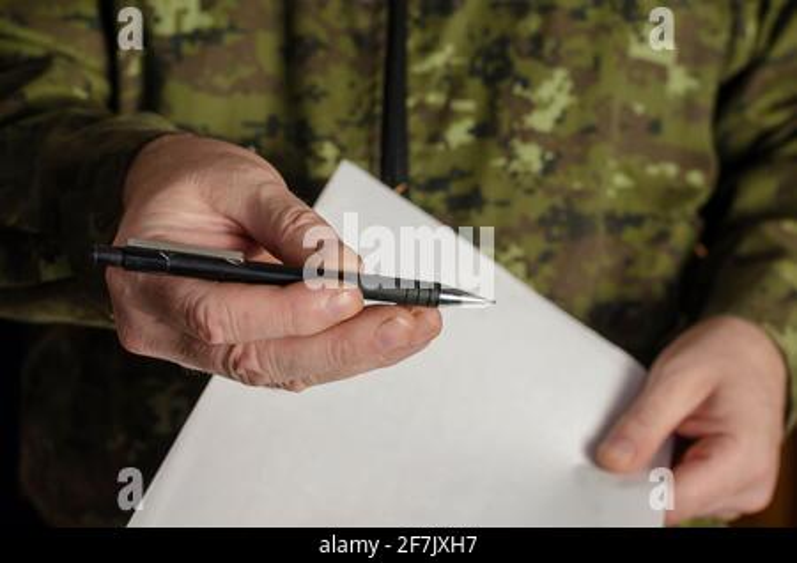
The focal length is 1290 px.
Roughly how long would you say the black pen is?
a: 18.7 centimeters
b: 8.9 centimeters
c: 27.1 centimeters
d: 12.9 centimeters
d
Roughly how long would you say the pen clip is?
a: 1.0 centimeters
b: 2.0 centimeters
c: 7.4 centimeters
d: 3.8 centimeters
d
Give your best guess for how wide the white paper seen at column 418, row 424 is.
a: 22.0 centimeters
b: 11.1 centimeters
a
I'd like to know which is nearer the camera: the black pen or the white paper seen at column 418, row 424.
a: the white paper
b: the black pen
b
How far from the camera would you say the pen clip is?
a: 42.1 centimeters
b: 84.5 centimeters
a
